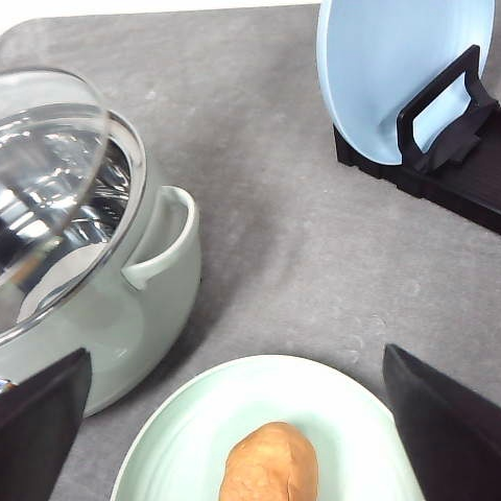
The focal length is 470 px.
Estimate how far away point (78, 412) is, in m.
0.116
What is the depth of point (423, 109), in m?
0.390
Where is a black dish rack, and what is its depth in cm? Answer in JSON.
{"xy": [486, 169], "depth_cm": 41.0}
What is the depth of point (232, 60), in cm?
63.5
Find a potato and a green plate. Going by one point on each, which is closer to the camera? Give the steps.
Potato: pixel (271, 467), depth ≈ 26.3 cm
Green plate: pixel (176, 456), depth ≈ 33.1 cm
Compare the depths: 26.3 < 33.1
Closer: potato
